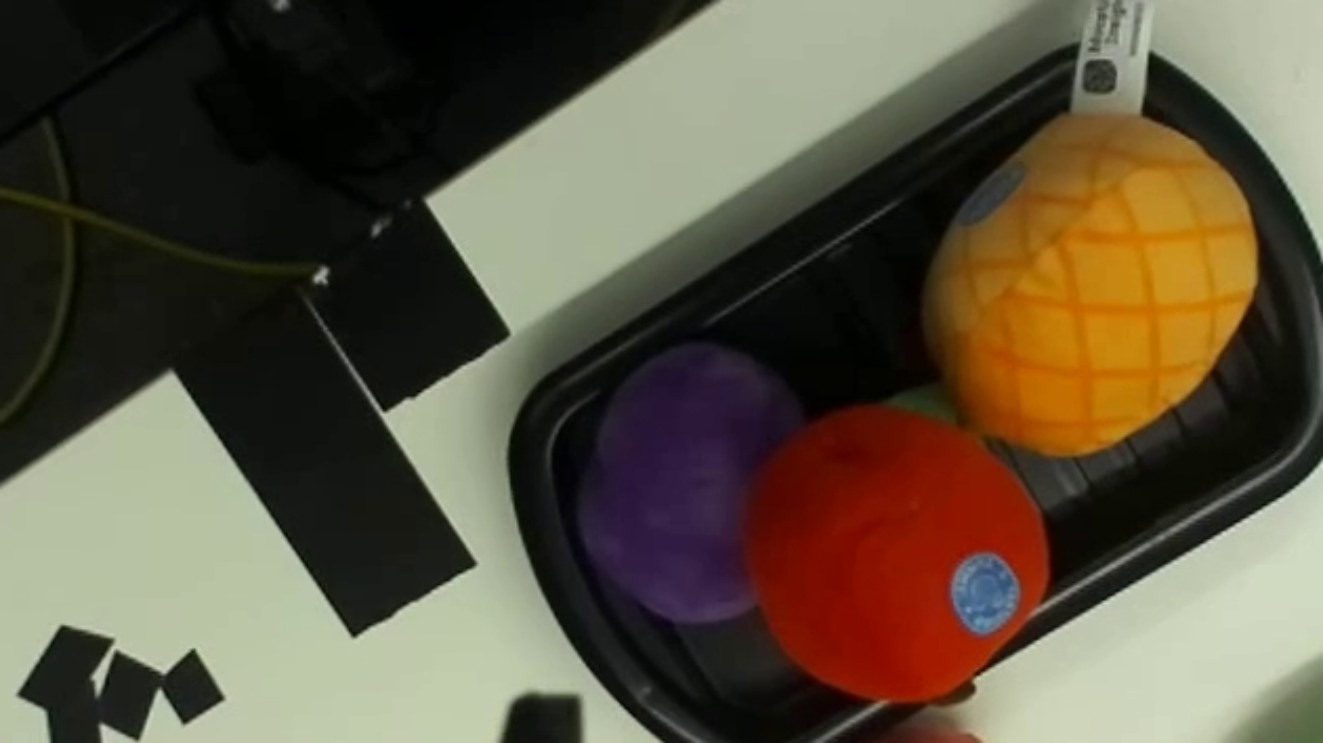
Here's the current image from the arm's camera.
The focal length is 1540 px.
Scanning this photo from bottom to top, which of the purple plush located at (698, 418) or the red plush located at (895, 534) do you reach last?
the purple plush
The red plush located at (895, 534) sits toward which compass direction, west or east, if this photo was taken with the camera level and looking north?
east
